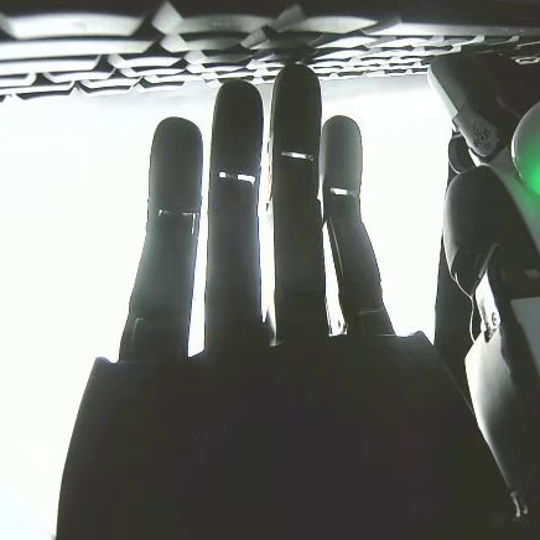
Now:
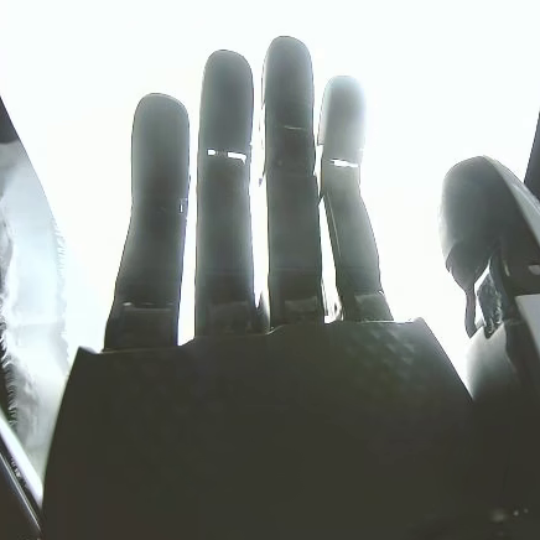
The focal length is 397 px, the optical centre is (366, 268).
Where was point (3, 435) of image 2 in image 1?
out of view
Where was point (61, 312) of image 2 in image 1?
out of view
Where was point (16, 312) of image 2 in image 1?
out of view
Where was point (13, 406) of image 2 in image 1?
out of view
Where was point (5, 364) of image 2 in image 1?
out of view
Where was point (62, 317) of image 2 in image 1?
out of view
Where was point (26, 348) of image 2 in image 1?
out of view
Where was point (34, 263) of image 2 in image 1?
out of view
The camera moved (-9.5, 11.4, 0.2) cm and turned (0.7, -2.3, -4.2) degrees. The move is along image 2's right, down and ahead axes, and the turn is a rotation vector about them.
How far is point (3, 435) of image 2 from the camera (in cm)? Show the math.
Same point in image 1: out of view, so can't triangulate
Estimated depth ≈ 30.0 cm
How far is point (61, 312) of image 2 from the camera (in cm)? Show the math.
Same point in image 1: out of view, so can't triangulate
Estimated depth ≈ 31.6 cm
